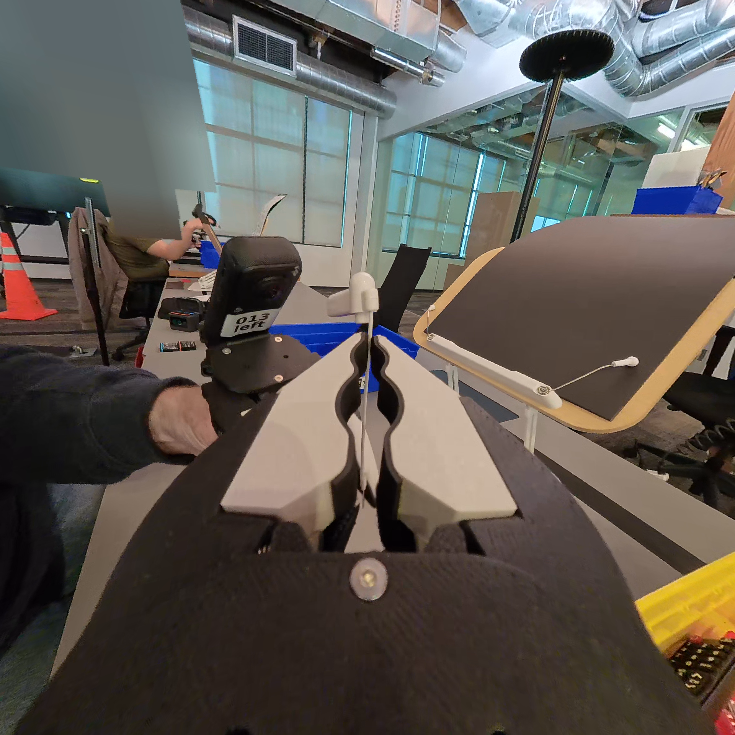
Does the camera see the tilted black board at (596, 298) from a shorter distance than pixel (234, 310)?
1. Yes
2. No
2
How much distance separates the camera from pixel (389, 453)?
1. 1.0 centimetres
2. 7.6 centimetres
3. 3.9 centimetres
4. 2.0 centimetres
2
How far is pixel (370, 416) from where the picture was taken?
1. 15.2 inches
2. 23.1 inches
2
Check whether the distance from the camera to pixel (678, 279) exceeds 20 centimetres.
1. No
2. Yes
2
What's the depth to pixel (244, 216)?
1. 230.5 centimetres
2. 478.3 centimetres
2
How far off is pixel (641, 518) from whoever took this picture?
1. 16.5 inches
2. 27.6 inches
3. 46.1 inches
1
